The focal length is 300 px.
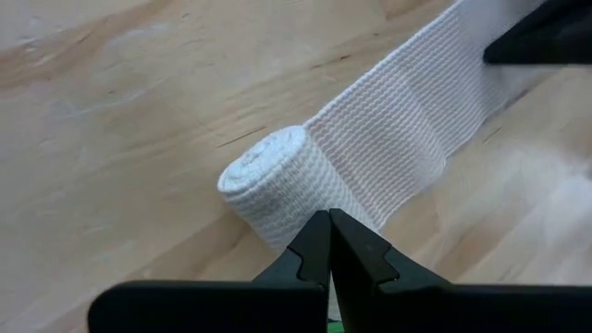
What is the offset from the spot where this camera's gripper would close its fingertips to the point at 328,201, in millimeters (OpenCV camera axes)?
(3, -6, 15)

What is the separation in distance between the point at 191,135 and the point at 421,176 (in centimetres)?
13.0

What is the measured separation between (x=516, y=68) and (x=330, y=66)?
0.151 metres

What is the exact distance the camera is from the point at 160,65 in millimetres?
115

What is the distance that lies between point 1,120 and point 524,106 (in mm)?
291

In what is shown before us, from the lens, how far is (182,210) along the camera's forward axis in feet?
0.412

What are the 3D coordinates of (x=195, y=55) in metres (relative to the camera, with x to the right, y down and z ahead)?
(-0.041, -0.046, 0.120)

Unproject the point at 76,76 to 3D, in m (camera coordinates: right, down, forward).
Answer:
(-0.078, -0.033, 0.104)

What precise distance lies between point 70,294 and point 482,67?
0.803 ft

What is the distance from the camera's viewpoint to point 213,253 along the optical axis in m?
0.133

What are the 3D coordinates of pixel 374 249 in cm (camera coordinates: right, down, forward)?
(1.8, 1.9, 7.2)

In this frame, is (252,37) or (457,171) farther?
(457,171)

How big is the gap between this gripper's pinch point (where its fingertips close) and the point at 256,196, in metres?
0.028

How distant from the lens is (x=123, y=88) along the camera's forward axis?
0.111 metres

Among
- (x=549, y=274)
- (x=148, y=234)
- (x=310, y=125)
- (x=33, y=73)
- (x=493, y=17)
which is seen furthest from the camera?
(x=549, y=274)

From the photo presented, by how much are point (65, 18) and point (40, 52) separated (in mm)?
14

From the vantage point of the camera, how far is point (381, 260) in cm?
6.6

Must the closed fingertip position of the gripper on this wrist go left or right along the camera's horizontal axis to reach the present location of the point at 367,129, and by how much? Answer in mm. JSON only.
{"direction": "right", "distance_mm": 26}

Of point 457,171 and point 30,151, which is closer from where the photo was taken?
point 30,151

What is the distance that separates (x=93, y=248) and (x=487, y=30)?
24.1 cm

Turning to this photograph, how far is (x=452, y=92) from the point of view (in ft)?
0.589

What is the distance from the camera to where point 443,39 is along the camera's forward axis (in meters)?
0.173

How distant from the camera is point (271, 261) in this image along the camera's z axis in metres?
0.146

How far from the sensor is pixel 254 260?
0.466 feet

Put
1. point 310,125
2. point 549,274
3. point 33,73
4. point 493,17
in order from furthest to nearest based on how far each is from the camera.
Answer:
point 549,274, point 493,17, point 310,125, point 33,73

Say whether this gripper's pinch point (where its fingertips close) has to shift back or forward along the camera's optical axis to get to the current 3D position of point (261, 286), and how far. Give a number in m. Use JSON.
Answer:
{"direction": "back", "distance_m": 0.075}
